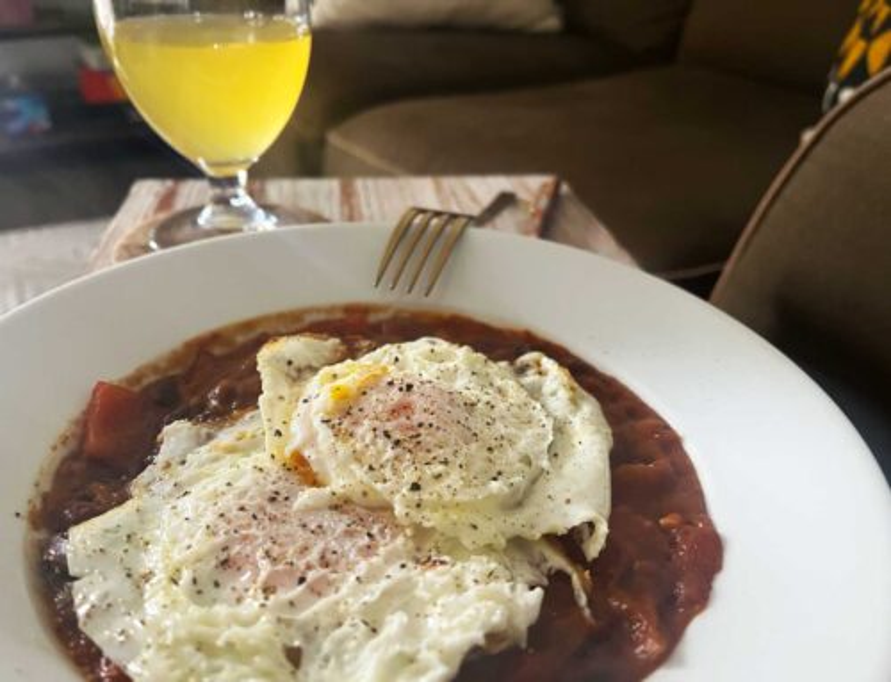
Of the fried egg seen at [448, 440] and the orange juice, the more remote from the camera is the orange juice.
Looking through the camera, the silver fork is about nineteen inches away.
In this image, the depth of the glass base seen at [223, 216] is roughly twenty-one inches.
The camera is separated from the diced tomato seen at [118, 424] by seventeen inches.
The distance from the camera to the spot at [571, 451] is seventeen inches.
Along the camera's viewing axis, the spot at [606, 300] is nineteen inches out.
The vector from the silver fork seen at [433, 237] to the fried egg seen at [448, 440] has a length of four inches.
